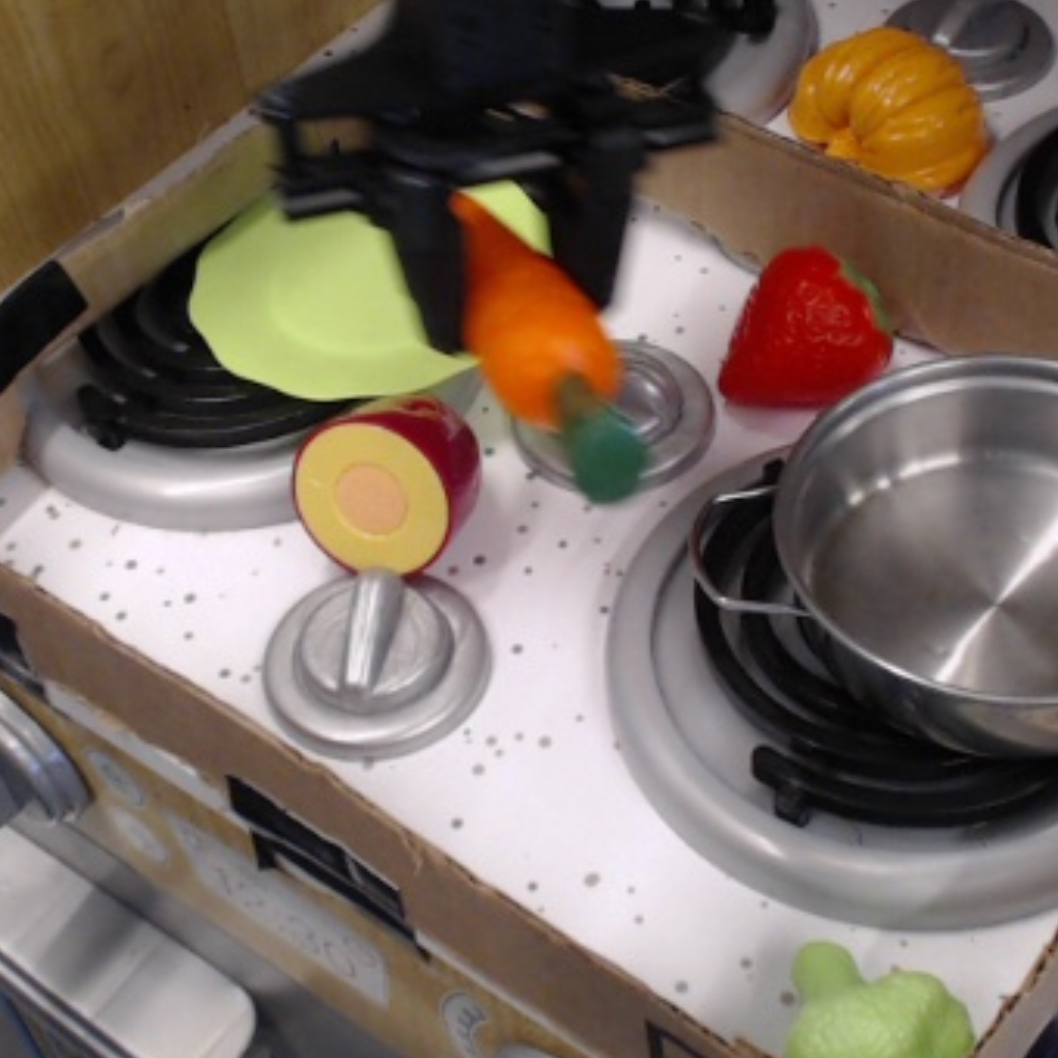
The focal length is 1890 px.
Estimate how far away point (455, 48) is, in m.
0.385
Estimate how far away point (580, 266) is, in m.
0.425
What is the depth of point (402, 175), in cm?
39.6
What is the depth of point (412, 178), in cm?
39.7
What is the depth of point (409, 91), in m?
0.390
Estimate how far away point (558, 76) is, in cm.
39.6
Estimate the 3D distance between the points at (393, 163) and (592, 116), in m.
0.045
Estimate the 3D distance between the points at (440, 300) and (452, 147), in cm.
3.4
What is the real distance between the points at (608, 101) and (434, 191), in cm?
4.3
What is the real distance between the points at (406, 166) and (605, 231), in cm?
4.9
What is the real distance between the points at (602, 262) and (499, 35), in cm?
6.2
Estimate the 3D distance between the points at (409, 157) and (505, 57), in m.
0.030
